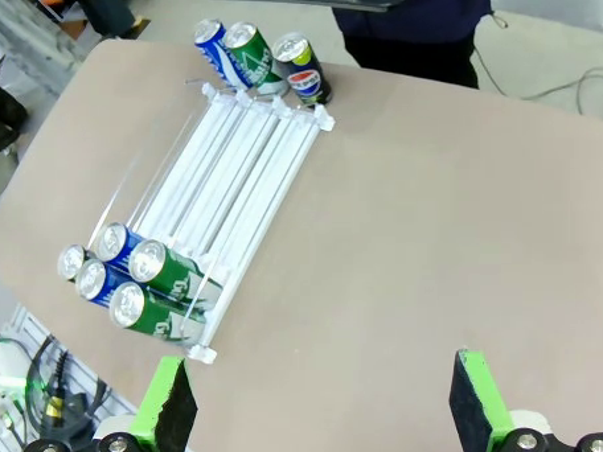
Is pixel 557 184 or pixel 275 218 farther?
pixel 275 218

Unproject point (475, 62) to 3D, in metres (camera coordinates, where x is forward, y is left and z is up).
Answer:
(1.668, -0.652, 0.617)

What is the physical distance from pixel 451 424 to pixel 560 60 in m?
1.57

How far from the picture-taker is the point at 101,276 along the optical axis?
54.7cm

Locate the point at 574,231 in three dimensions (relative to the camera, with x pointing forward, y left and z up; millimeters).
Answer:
(496, -315, -9)

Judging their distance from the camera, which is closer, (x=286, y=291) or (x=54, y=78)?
(x=286, y=291)

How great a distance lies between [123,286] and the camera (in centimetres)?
52.6

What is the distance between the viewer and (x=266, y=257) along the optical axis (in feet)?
2.09

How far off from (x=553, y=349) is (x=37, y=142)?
1.07 meters

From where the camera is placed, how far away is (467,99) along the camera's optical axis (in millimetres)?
611

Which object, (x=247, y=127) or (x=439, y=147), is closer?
(x=439, y=147)

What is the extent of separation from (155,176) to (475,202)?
506 mm

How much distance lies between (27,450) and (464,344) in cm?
48.6

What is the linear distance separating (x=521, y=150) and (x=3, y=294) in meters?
2.52

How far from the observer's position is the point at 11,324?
1.00 metres

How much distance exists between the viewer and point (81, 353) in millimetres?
702

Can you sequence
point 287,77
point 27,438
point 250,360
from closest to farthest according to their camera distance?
point 250,360 < point 287,77 < point 27,438

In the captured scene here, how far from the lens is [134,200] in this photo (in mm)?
777

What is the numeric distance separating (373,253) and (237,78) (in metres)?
0.37

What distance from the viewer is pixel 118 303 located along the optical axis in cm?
51.9

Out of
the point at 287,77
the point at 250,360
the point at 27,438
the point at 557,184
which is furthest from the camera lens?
the point at 27,438

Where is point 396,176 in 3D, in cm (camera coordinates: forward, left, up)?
(61.0, -12.1, 6.4)

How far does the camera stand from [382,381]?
52.0 cm
